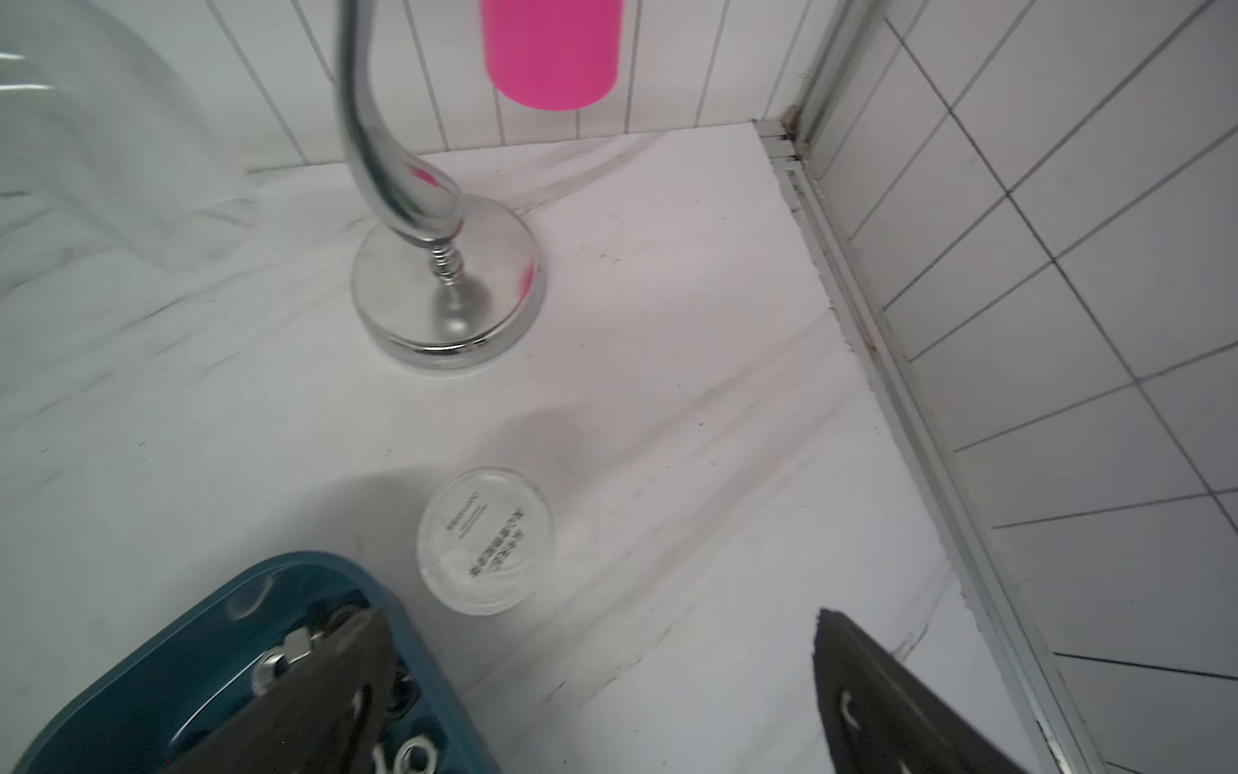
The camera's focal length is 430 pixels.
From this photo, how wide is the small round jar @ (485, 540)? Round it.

Roughly 7cm.

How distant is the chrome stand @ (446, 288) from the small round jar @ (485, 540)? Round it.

roughly 19cm

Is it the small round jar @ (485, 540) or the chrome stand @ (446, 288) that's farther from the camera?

That's the chrome stand.

